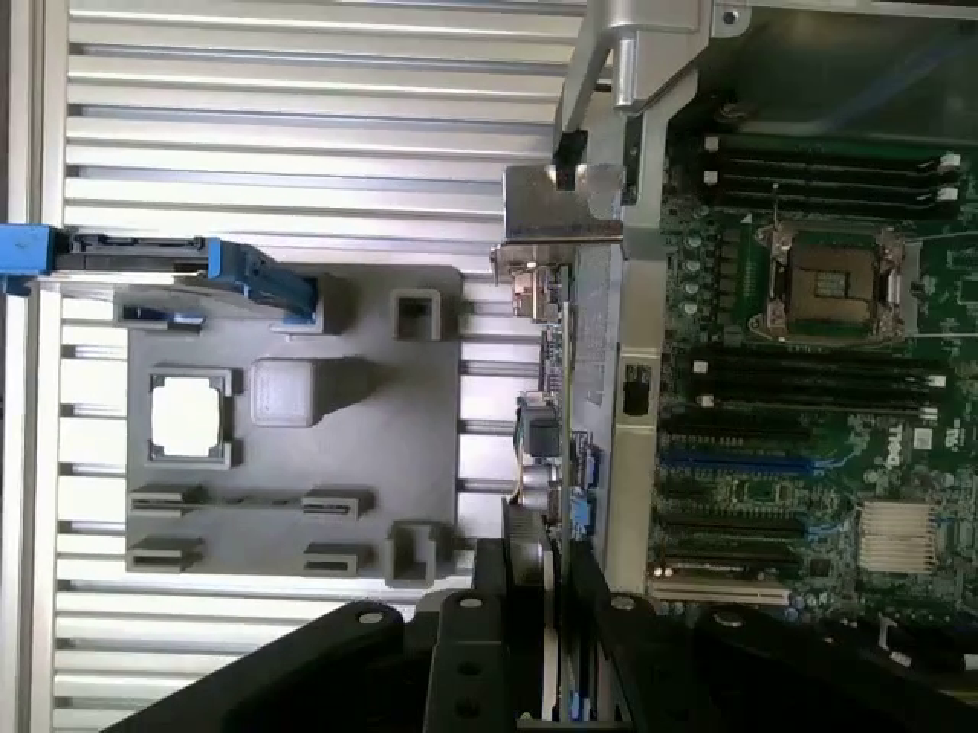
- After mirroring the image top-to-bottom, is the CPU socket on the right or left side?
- Right.
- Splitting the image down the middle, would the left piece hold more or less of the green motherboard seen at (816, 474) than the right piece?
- Less.
